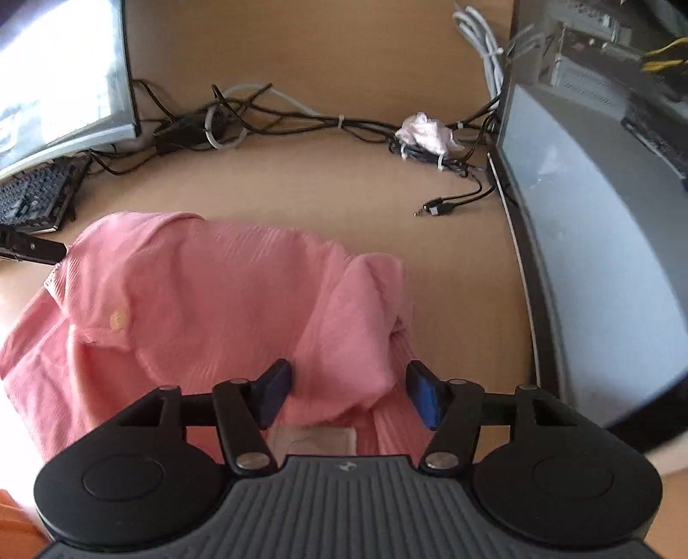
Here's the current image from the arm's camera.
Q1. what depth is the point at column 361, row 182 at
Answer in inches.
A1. 12.5 inches

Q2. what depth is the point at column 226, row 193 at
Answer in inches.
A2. 12.3 inches

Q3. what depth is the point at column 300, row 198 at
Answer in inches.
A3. 11.9 inches

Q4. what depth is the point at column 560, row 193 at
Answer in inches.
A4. 7.1 inches

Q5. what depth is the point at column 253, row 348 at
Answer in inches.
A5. 5.5 inches

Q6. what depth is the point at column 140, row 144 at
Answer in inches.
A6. 15.4 inches

